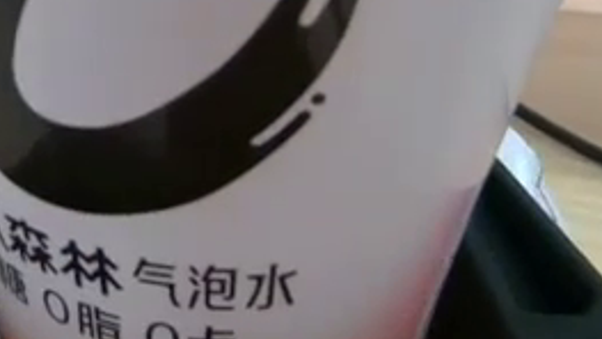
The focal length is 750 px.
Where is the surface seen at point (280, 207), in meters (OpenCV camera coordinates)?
(-0.002, 0.003, 0.063)

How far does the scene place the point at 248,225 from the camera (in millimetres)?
63

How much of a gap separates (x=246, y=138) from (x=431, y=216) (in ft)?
0.070

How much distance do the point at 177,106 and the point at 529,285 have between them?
5.7cm

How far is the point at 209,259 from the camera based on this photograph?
6.5cm

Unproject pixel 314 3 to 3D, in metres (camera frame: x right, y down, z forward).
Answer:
(0.001, -0.012, 0.053)

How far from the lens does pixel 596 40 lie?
38.4 centimetres

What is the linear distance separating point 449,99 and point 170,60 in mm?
23

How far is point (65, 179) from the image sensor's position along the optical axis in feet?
0.197

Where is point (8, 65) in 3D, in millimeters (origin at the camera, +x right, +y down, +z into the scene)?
(-23, -8, 54)

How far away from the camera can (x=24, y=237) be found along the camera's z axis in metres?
0.066

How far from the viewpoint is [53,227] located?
6.4cm

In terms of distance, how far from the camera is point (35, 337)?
0.075 metres

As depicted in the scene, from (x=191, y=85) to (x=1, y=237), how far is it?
2.7cm

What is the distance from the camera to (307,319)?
0.235 feet

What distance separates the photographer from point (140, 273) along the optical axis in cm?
6.5
